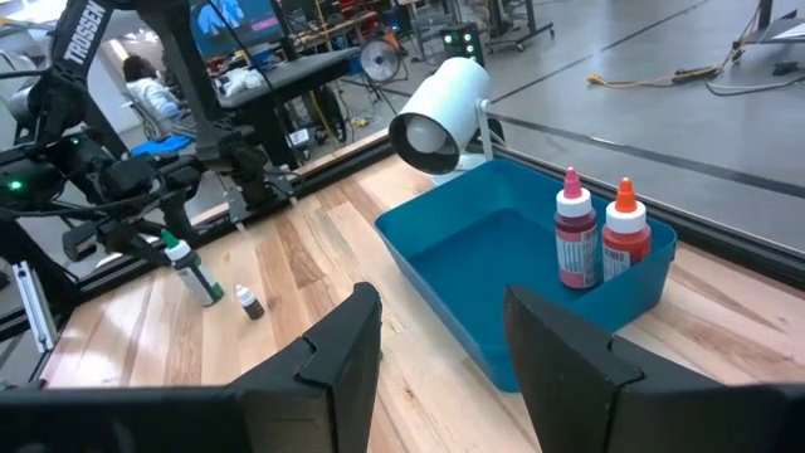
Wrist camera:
Which side of the image centre is crowded by the bottle @ (574, 222), left or right?
Answer: right
If the left and right halves of the photo were swapped, would the bottle @ (574, 222) end up in the left half?
Answer: yes
Which way should I slide the crop box to centre the red cap @ (624, 200), right or left?
Answer: right
Turn this picture through a half turn: is the red cap @ (624, 200) then on the right or left of it?
Answer: left
